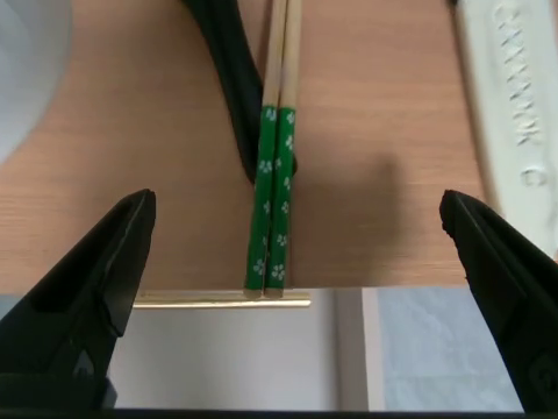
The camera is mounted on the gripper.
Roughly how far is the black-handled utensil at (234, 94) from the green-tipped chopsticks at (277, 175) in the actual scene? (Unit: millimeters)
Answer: about 42 mm
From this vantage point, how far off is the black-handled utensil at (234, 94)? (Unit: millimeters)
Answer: about 167 mm
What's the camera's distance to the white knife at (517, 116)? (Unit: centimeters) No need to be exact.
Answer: about 19 cm
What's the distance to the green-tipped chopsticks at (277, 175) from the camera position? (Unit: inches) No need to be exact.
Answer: about 6 in
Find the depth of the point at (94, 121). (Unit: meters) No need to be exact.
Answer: about 0.17 m
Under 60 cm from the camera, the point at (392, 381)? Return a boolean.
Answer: false
